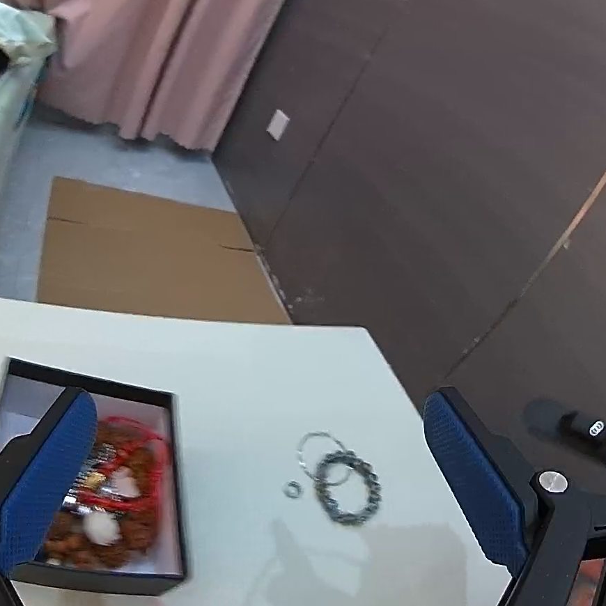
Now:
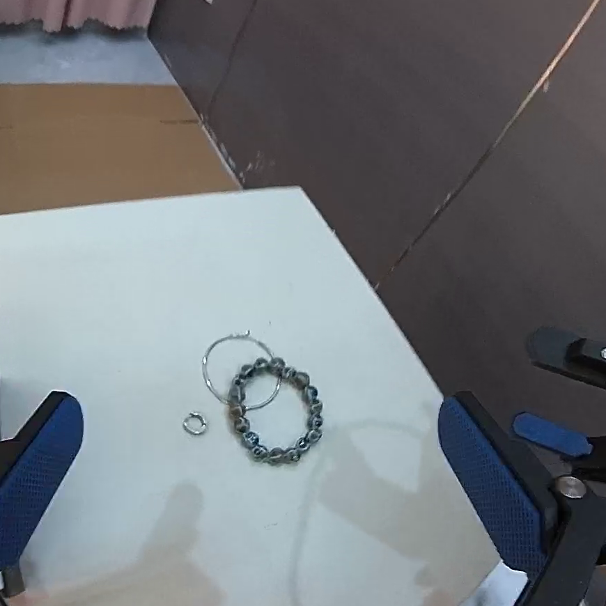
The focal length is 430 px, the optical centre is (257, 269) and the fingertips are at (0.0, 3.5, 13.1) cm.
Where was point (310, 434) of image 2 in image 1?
[371, 506]
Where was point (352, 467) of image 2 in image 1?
[400, 532]
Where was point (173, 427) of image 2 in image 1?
[277, 490]
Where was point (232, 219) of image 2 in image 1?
[310, 346]
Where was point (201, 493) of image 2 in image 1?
[297, 538]
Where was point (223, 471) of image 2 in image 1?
[313, 525]
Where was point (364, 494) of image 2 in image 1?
[409, 551]
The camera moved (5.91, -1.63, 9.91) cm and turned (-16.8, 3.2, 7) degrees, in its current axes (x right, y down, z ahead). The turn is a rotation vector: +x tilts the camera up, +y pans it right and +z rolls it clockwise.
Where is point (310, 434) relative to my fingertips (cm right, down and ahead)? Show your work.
In image 1: (371, 506)
Lens distortion: too large to triangulate
Depth: about 24.5 cm
Right of the camera: about 3.2 cm
Down from the camera: about 9.9 cm
Offset = (right, down, depth) - fingertips = (3.2, 9.9, 24.5) - (0.0, 3.5, 13.1) = (3.2, 6.4, 11.4) cm
Would closing now pinch that exact spot? no
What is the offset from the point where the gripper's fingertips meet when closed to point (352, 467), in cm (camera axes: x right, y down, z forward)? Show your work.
In image 1: (400, 532)
Lens distortion: too large to triangulate
Depth: about 24.4 cm
Right of the camera: about 5.9 cm
Down from the camera: about 12.3 cm
Offset = (right, down, depth) - fingertips = (5.9, 12.3, 24.4) - (0.0, 3.5, 13.1) = (5.9, 8.8, 11.3) cm
Would closing now pinch that exact spot? no
